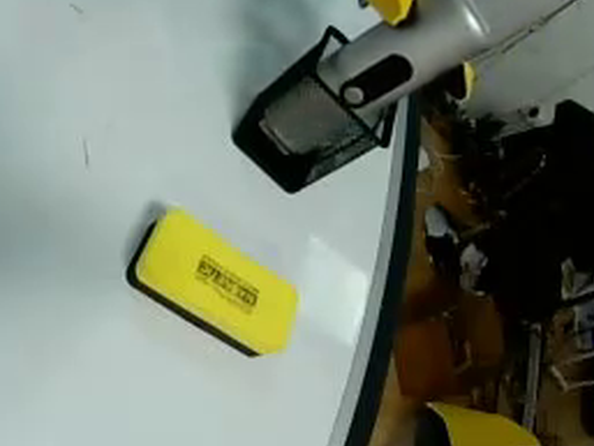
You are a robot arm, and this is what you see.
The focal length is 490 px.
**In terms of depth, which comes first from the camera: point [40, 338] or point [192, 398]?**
Point [40, 338]

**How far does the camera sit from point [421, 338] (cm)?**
176 cm

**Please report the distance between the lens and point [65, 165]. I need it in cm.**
27 cm

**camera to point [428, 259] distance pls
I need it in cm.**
199 cm

